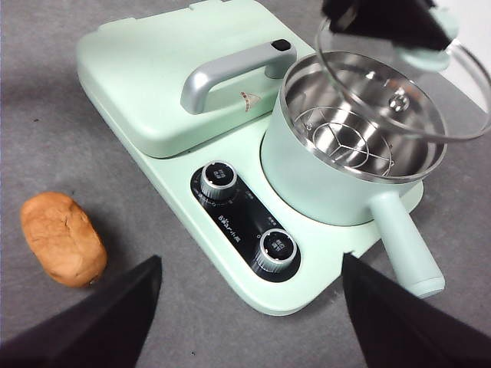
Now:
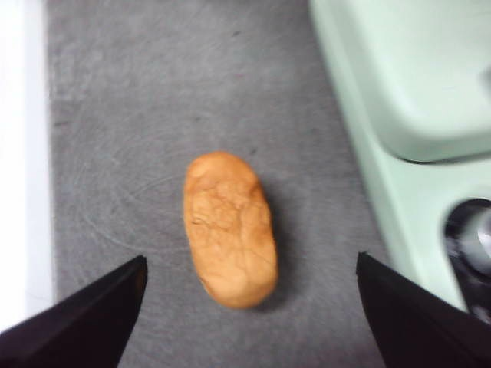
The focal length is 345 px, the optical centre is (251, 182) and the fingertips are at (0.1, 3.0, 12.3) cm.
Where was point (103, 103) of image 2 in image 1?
out of view
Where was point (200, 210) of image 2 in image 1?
[36, 231]
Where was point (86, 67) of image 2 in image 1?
out of view
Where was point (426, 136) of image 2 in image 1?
[162, 140]
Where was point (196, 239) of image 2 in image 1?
[39, 249]
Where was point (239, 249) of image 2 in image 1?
[71, 243]
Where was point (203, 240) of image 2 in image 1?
[44, 247]
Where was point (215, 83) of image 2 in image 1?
[29, 156]
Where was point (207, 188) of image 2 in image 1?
[37, 216]
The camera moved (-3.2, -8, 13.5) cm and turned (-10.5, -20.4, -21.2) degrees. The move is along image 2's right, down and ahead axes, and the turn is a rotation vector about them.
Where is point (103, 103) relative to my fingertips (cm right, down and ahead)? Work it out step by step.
In image 1: out of view, so can't triangulate
Depth by eye ≈ 26.8 cm
Right of the camera = (x - centre x) × depth / focal length = (103 - 251) × 26.8 / 345 = -11.5 cm
Down from the camera = (y - centre y) × depth / focal length = (103 - 182) × 26.8 / 345 = -6.1 cm
From the fingertips = (right, down, depth) - fingertips = (-11.5, -6.1, 26.8) - (0.1, 3.0, 12.3) = (-11.6, -9.1, 14.5) cm
Between the fingers? no
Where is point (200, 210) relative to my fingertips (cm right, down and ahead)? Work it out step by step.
In image 1: (36, 231)
Lens distortion: small
With the camera's turn undone = (36, 231) rotated by (10.5, 20.4, 21.2) degrees = (186, 116)
Disparity in y = 116 - 210 = -94 px
Pixels from centre = 116 - 182 = -66 px
Depth = (focal length × move down - pixels from centre × move ahead) / disparity = (345 × (-8) - (-66) × 13.5) / (-94) = (-2760 - (-891)) / (-94) = -1869 / (-94) = 19.9 cm
Right of the camera = (x - centre x) × depth / focal length = (200 - 251) × 19.9 / 345 = -2.9 cm
Down from the camera = (y - centre y) × depth / focal length = (210 - 182) × 19.9 / 345 = 1.6 cm
From the fingertips = (right, down, depth) - fingertips = (-2.9, 1.6, 19.9) - (0.1, 3.0, 12.3) = (-3.0, -1.4, 7.6) cm
Between the fingers? no
